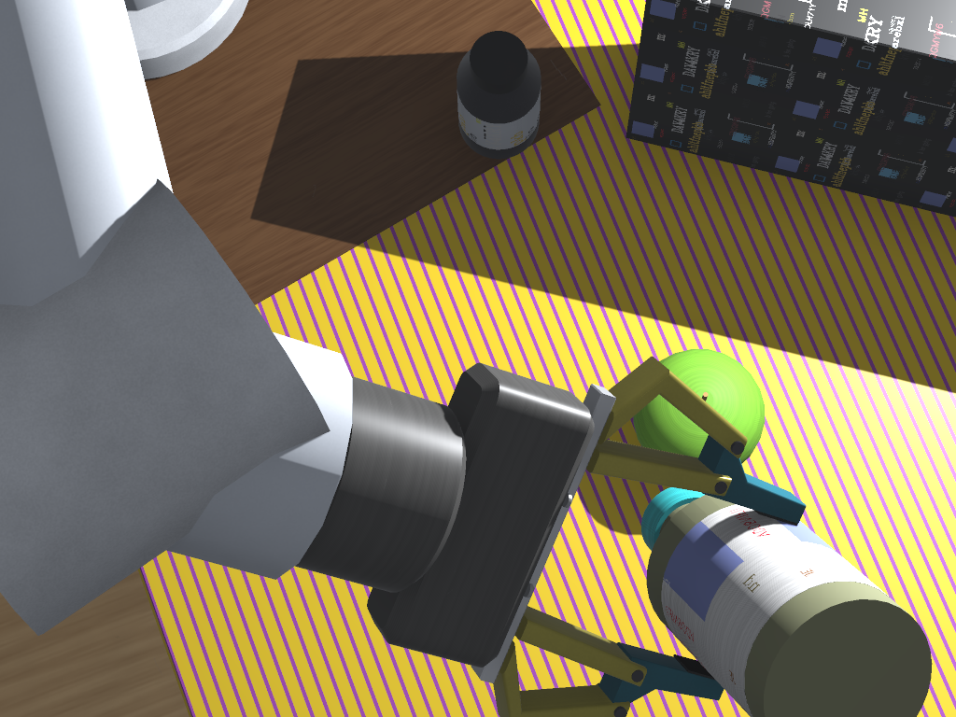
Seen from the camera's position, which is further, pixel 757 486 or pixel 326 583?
pixel 326 583

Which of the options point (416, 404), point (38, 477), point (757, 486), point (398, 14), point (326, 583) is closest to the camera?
point (38, 477)

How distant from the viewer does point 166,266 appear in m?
0.69

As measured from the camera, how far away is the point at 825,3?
3.564 ft

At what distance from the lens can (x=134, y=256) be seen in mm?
694

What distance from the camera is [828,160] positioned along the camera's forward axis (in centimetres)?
123.3

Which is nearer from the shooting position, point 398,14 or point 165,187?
point 165,187

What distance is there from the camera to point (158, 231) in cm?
69.7

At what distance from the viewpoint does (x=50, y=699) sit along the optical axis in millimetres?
1825

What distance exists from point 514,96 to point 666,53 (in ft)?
0.30

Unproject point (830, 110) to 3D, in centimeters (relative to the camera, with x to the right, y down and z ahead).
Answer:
(17.8, -12.5, 117.0)

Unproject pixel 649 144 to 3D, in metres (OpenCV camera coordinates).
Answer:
(0.094, -0.118, 1.278)

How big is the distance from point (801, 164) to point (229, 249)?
1.027 feet

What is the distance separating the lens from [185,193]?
50.10 inches

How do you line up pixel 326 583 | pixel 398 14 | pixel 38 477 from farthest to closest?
1. pixel 398 14
2. pixel 326 583
3. pixel 38 477

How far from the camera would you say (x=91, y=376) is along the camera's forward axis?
2.233 ft

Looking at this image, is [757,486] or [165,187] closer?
[165,187]

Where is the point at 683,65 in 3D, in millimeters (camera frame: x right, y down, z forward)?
(103, -147, 1163)

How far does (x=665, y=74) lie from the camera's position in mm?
1180

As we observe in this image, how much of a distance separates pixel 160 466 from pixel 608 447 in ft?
0.56

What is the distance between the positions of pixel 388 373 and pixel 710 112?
0.723 ft

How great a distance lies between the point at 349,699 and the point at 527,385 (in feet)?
1.53

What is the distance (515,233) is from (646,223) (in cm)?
7.2
